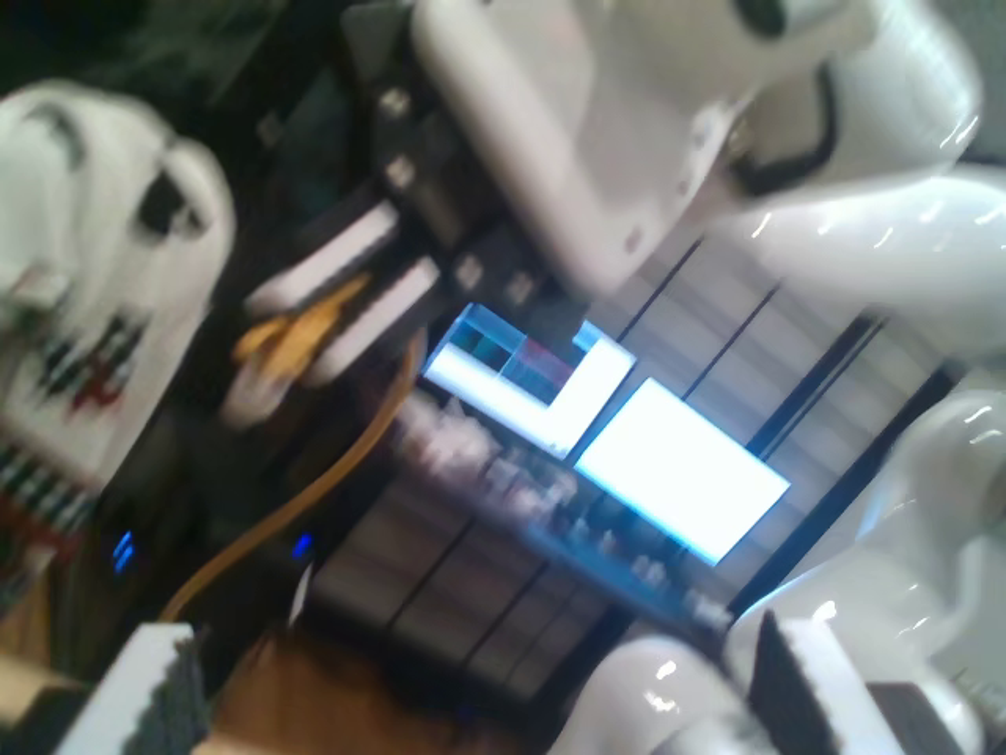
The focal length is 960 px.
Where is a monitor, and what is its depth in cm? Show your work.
Location: (657, 456)
Opposite edges: (648, 519), (717, 428)
Size in the image = √((717 - 648)² + (519 - 428)²) = 114 px
Physical size ≈ 29.4 cm
Depth = focal length × physical size / size in the image = 960 × 29.4 / 114 = 247.6 cm
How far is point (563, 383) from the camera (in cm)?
225.7
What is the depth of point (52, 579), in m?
2.086
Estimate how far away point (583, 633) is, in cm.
278.3
